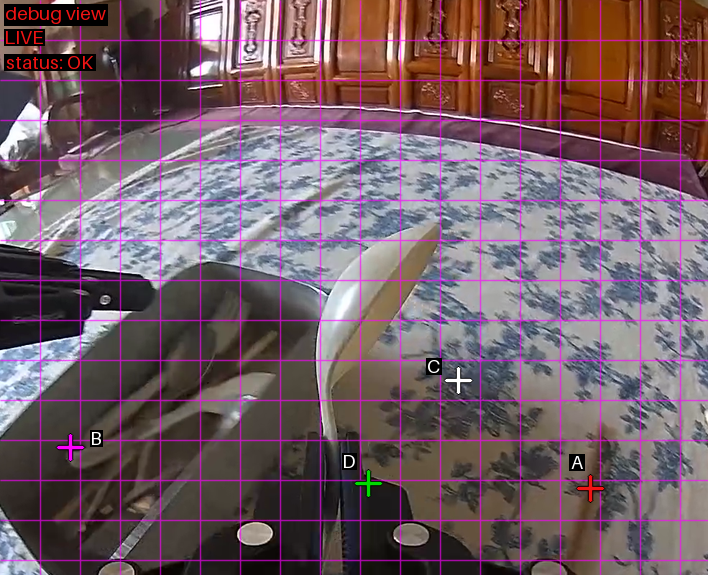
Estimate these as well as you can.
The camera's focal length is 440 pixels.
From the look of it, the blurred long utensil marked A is 0.193 metres from the camera.
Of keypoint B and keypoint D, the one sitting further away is keypoint B.
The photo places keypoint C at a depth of 0.264 metres.
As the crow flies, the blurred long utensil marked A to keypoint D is 0.168 metres.
